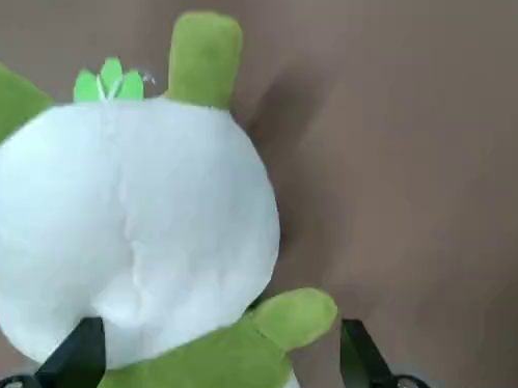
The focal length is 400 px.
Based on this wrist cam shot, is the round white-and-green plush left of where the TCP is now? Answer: Yes.
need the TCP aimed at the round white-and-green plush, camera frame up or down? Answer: Up.
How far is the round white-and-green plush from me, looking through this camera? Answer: 149 millimeters.
